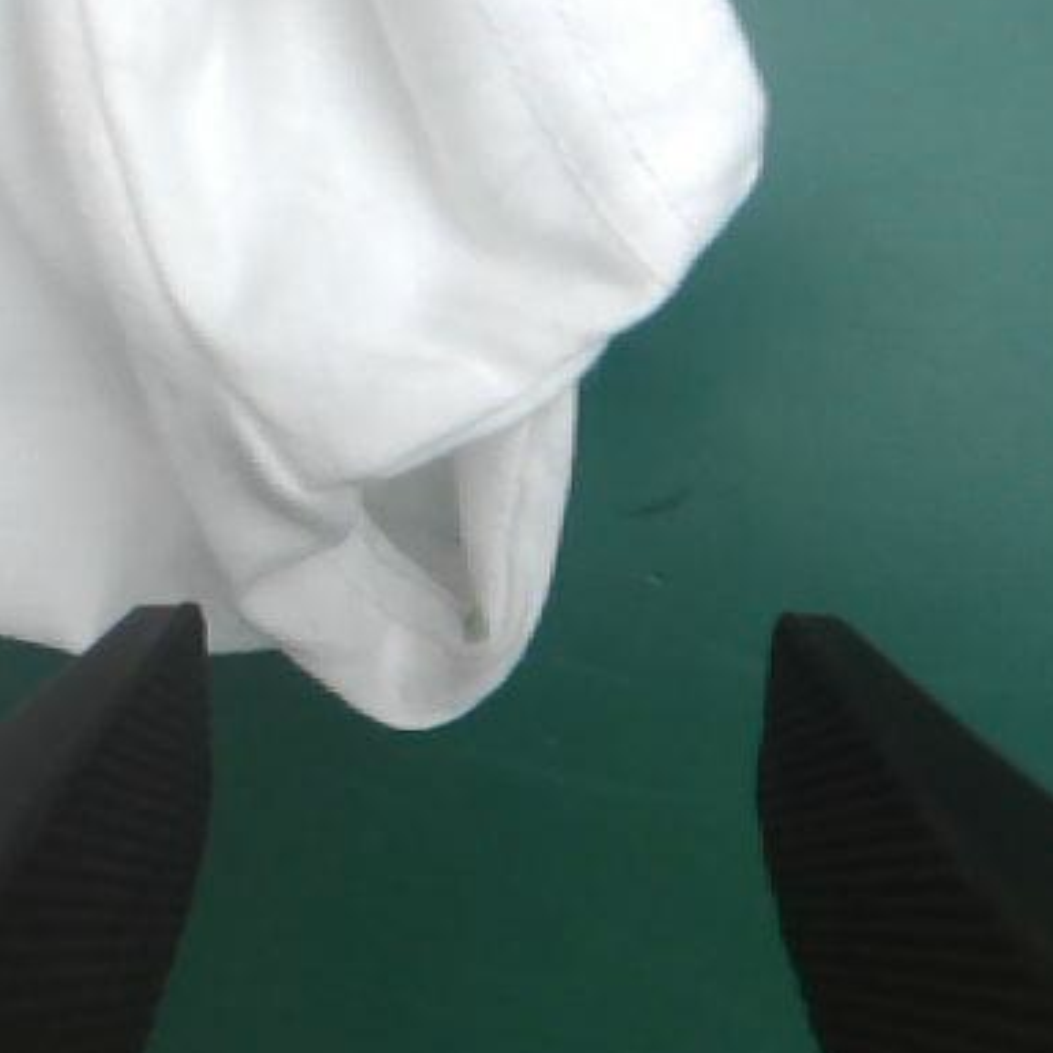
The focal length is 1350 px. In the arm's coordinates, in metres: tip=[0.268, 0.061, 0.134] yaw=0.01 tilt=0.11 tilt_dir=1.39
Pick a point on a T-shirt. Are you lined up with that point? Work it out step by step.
T-shirt: pixel (151, 170)
Going straight down, the gripper lands at: (476, 515)
Gap right in the picture ≈ -0.036 m
Gap up in the picture ≈ 0.043 m
Picture right, in the arm's axes = (cos(yaw), sin(yaw)) = (cos(0.01), sin(0.01)) = (1.000, 0.010)
Picture up, in the arm's axes = (-sin(yaw), cos(yaw)) = (-0.010, 1.000)
Move = gap right * picture right + gap up * picture up = -0.036 * (1.000, 0.010) + 0.043 * (-0.010, 1.000) = (-0.036, 0.043) m
Goal = tip + move = (0.268, 0.061) + (-0.036, 0.043) = (0.232, 0.104) m
Distance to move = sqrt((-0.036)^2 + 0.043^2) = 0.056 m
Lined up (within 0.02 m)? 0.056 >= 0.02, so no
